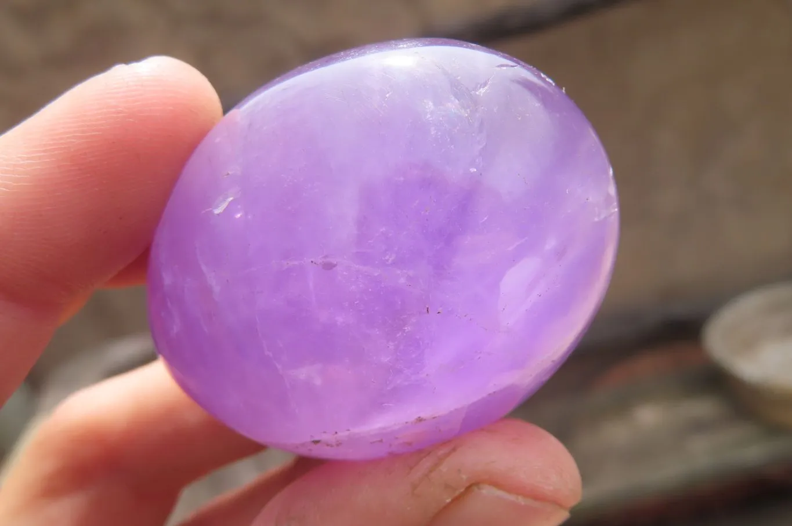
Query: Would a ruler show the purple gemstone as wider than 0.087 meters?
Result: no
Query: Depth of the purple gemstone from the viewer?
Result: 0.102 meters
